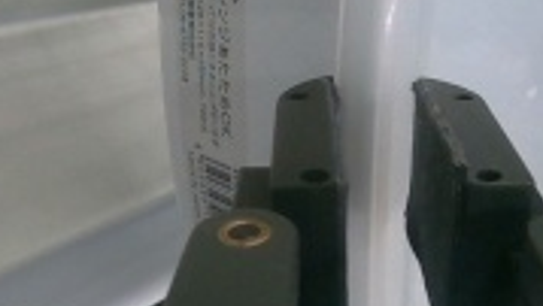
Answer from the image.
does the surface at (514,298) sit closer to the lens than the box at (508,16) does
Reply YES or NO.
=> YES.
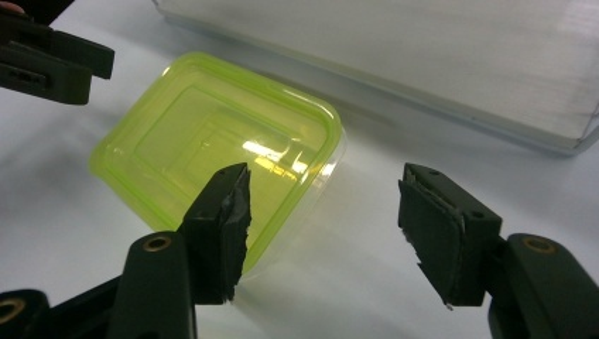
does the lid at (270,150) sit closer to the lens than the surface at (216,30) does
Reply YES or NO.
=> YES.
